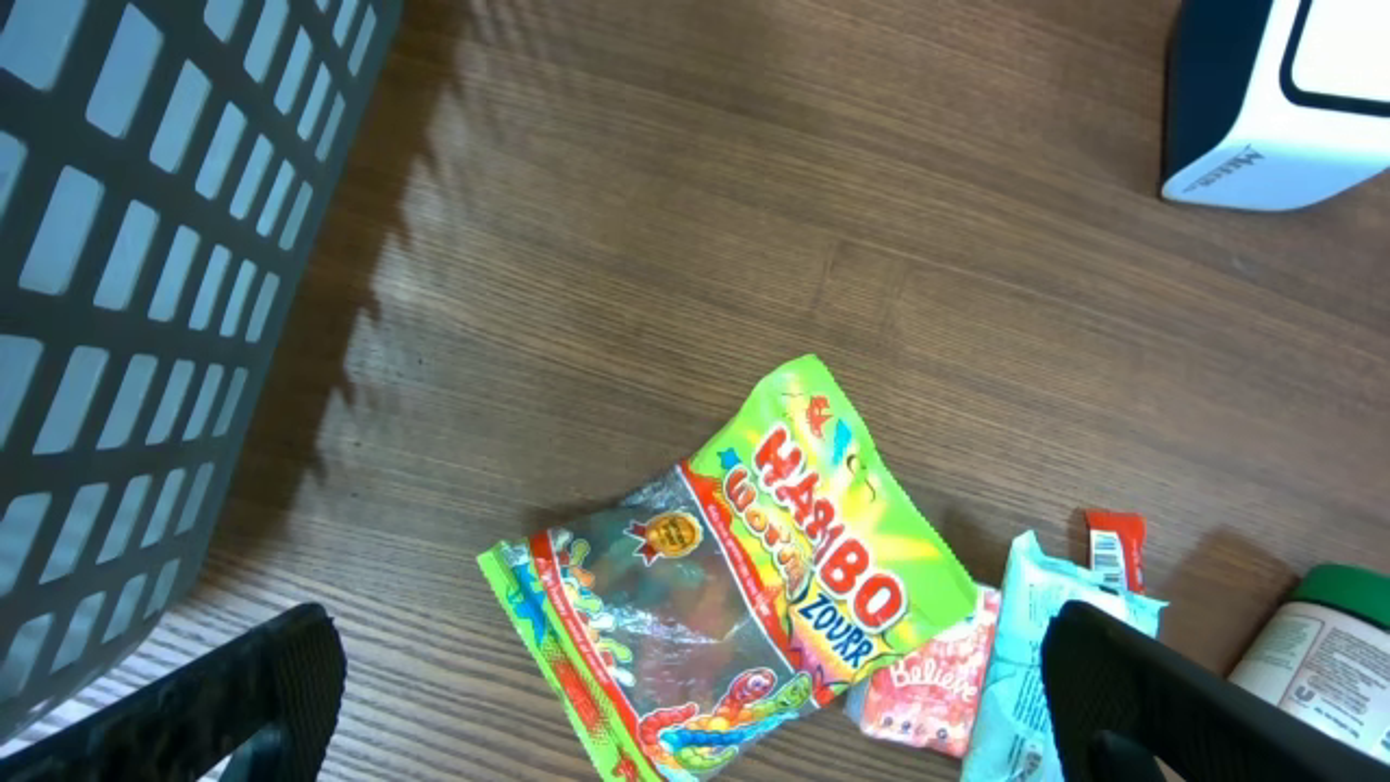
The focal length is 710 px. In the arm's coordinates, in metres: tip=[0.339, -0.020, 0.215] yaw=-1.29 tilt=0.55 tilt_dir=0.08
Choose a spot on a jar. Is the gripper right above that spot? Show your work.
Jar: at (1315, 665)
Going straight down, the gripper lands at: (633, 510)
Offset right in the picture ≈ 0.302 m
Offset up in the picture ≈ -0.066 m
Picture right, in the arm's axes = (cos(yaw), sin(yaw)) = (cos(-1.29), sin(-1.29)) = (0.277, -0.961)
Picture up, in the arm's axes = (-sin(yaw), cos(yaw)) = (0.961, 0.277)
Move = offset right × picture right + offset up × picture up = 0.302 × (0.277, -0.961) + (-0.066) × (0.961, 0.277) = (0.020, -0.309) m
New position = tip + move = (0.339, -0.020) + (0.020, -0.309) = (0.359, -0.329) m
Distance to move = √(0.020² + (-0.309)²) = 0.310 m
Lined up (within 0.02 m)? 0.310 ≥ 0.02, so no
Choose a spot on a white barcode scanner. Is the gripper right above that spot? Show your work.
White barcode scanner: at (1275, 140)
Going straight down, the gripper lands at: (633, 510)
Offset right in the picture ≈ 0.281 m
Offset up in the picture ≈ 0.168 m
Picture right, in the arm's axes = (cos(yaw), sin(yaw)) = (cos(-1.29), sin(-1.29)) = (0.277, -0.961)
Picture up, in the arm's axes = (-sin(yaw), cos(yaw)) = (0.961, 0.277)
Move = offset right × picture right + offset up × picture up = 0.281 × (0.277, -0.961) + 0.168 × (0.961, 0.277) = (0.239, -0.224) m
New position = tip + move = (0.339, -0.020) + (0.239, -0.224) = (0.578, -0.244) m
Distance to move = √(0.239² + (-0.224)²) = 0.328 m
Lined up (within 0.02 m)? 0.328 ≥ 0.02, so no
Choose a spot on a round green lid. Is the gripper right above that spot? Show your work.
Round green lid: at (1349, 587)
Going straight down, the gripper lands at: (633, 510)
Offset right in the picture ≈ 0.325 m
Offset up in the picture ≈ -0.032 m
Picture right, in the arm's axes = (cos(yaw), sin(yaw)) = (cos(-1.29), sin(-1.29)) = (0.277, -0.961)
Picture up, in the arm's axes = (-sin(yaw), cos(yaw)) = (0.961, 0.277)
Move = offset right × picture right + offset up × picture up = 0.325 × (0.277, -0.961) + (-0.032) × (0.961, 0.277) = (0.059, -0.321) m
New position = tip + move = (0.339, -0.020) + (0.059, -0.321) = (0.398, -0.341) m
Distance to move = √(0.059² + (-0.321)²) = 0.326 m
Lined up (within 0.02 m)? 0.326 ≥ 0.02, so no
